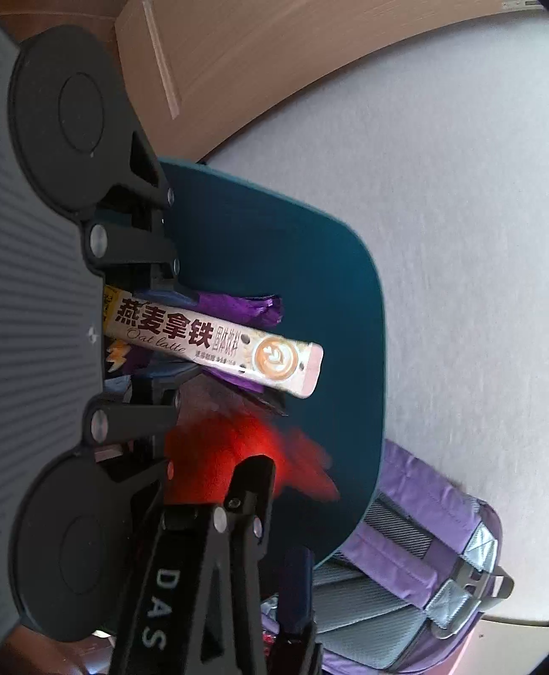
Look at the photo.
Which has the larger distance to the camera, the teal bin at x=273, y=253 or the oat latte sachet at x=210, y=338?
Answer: the teal bin
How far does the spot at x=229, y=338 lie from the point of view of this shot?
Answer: about 0.144 m
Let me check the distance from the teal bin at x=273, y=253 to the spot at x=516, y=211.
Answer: about 0.327 m
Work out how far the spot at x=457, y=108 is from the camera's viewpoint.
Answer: about 0.297 m
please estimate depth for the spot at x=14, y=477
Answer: about 0.036 m
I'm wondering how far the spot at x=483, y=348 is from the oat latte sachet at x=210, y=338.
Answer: about 0.372 m
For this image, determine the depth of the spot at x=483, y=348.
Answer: about 0.348 m
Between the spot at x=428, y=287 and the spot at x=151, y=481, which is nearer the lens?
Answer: the spot at x=151, y=481
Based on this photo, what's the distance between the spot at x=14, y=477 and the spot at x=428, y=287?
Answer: about 0.457 m
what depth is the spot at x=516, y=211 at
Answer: about 0.283 m
